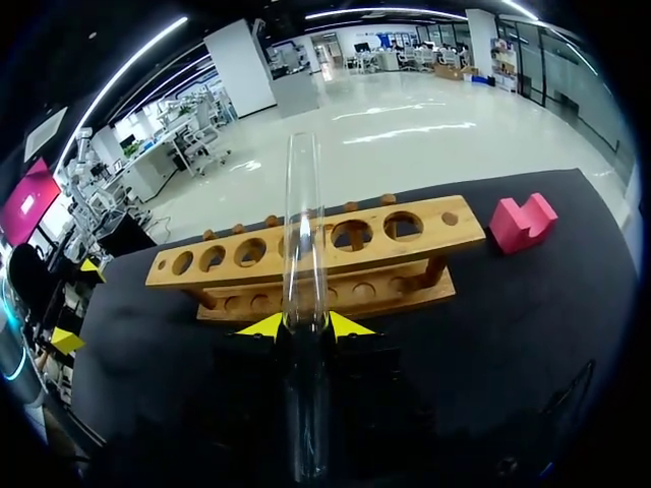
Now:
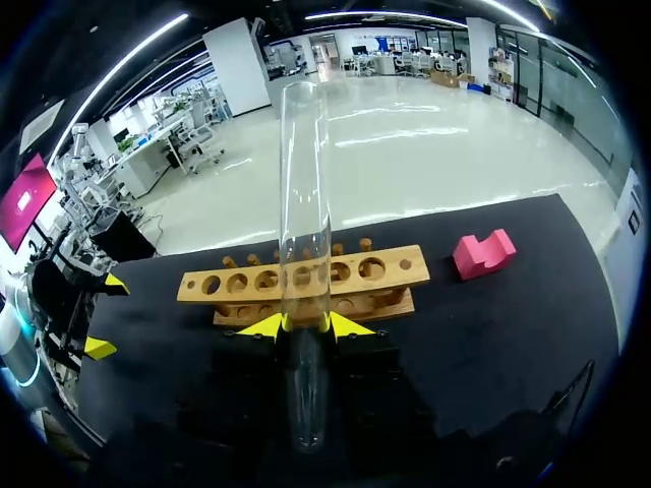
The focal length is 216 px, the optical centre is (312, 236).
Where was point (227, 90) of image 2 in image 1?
[231, 93]
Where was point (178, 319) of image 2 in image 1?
[162, 314]
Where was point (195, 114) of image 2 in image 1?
[200, 116]
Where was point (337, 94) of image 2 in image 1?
[342, 92]
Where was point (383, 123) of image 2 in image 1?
[391, 118]
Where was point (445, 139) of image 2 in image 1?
[453, 132]
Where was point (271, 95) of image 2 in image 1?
[276, 95]
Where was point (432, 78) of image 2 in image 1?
[436, 72]
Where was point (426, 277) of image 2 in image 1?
[480, 234]
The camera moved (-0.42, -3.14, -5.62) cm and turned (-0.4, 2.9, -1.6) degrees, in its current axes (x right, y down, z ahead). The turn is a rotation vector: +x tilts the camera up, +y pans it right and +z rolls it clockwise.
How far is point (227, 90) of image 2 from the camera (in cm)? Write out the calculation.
Same point in image 1: (231, 93)
Lens distortion: too large to triangulate
Depth ≈ 367.4 cm
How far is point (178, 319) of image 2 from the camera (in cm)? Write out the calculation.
Same point in image 1: (162, 314)
Lens distortion: too large to triangulate
Depth ≈ 26.0 cm
